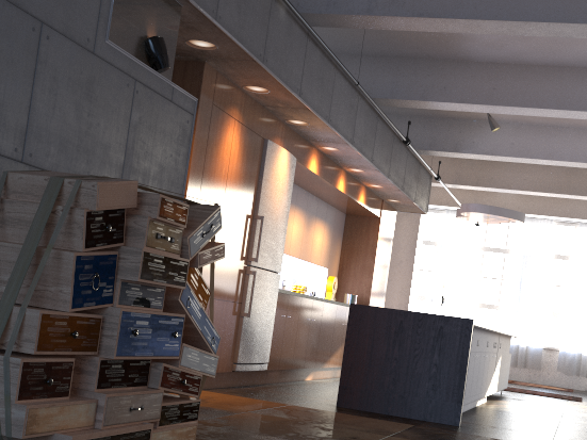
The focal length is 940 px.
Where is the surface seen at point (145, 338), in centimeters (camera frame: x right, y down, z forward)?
(-70, 56, 443)

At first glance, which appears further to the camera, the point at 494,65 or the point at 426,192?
the point at 426,192

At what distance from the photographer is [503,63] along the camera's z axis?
35.8 feet

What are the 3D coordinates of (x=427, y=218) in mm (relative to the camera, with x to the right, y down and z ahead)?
(3212, -19, 22601)

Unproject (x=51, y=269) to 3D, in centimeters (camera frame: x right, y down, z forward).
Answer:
(-100, 20, 392)

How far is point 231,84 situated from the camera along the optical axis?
27.3ft

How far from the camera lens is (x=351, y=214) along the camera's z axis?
14481mm

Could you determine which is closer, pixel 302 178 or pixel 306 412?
pixel 306 412

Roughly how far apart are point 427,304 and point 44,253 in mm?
18947

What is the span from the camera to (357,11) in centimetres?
845

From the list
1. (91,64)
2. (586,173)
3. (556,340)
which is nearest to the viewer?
(91,64)

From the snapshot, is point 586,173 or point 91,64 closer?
point 91,64

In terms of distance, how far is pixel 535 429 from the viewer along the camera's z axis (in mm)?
8935

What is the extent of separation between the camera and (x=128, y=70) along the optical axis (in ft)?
18.3

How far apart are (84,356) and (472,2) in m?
5.28

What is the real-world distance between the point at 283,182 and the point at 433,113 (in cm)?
479

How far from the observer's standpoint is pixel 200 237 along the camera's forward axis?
4831 mm

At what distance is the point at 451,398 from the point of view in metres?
8.29

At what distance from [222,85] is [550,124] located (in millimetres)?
6835

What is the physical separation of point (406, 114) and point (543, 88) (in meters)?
3.59

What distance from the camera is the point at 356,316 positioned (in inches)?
340

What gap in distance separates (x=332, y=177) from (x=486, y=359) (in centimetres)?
289

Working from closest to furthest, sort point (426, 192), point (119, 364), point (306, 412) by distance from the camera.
1. point (119, 364)
2. point (306, 412)
3. point (426, 192)
